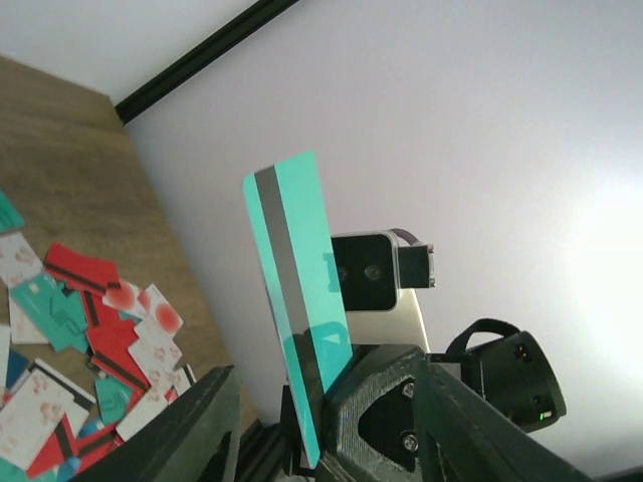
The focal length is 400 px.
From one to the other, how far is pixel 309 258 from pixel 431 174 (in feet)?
2.094

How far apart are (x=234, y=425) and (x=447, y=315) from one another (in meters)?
0.679

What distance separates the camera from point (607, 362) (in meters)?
0.667

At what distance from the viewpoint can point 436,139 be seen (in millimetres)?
708

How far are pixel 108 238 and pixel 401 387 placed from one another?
0.584 meters

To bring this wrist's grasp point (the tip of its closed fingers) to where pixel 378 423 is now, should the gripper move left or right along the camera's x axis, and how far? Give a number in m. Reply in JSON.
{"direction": "right", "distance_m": 0.022}

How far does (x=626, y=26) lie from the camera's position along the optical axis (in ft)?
2.085

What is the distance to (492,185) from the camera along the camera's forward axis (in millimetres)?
692

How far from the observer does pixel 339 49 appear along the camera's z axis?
74.1 cm

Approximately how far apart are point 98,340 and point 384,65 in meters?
0.646

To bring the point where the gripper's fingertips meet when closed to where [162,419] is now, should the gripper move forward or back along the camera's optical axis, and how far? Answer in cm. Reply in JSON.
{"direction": "back", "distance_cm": 2.9}

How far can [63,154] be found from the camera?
61.2 cm

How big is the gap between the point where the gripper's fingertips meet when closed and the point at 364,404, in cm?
4.8

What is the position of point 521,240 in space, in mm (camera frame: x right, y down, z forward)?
(344, -7, 686)

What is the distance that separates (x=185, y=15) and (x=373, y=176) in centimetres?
44.4

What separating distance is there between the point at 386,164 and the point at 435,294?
257 mm

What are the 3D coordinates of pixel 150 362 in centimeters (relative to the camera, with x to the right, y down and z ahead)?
(-25.7, 17.2, 57.2)

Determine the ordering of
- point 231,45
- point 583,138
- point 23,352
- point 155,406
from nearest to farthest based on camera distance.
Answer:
point 23,352 < point 155,406 < point 583,138 < point 231,45

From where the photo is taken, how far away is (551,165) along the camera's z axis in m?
0.670

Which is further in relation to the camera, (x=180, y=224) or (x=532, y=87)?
(x=180, y=224)

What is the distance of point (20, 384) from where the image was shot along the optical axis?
409 mm

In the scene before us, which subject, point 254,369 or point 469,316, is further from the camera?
point 254,369

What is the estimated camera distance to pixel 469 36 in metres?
0.688

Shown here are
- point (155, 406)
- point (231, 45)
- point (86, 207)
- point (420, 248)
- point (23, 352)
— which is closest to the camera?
point (420, 248)

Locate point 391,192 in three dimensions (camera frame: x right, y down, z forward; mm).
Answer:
(122, -97, 730)

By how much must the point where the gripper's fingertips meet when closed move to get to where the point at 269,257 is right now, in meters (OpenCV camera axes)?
(-0.015, -0.031, 0.007)

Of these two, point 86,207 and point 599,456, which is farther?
point 599,456
